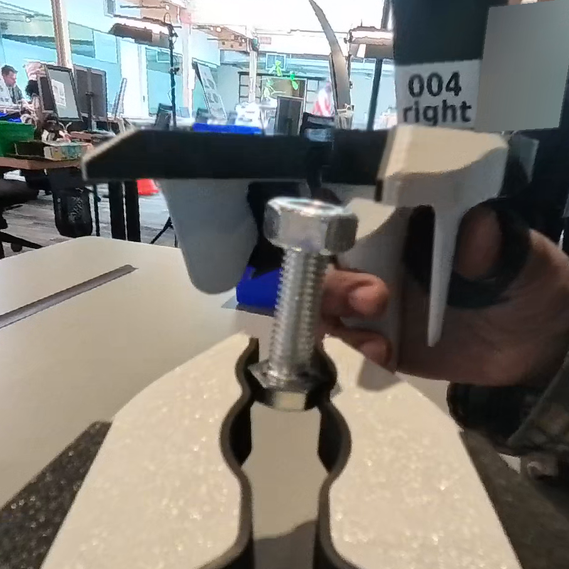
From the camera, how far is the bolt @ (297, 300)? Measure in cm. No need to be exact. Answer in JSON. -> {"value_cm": 10}
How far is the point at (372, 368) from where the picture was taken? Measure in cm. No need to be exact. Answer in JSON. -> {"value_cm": 11}
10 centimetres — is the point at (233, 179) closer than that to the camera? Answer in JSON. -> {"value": false}
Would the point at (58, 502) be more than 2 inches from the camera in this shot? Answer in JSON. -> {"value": true}
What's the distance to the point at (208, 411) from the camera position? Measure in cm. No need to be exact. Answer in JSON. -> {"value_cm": 10}
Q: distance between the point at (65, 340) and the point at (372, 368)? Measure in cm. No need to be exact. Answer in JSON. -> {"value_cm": 44}
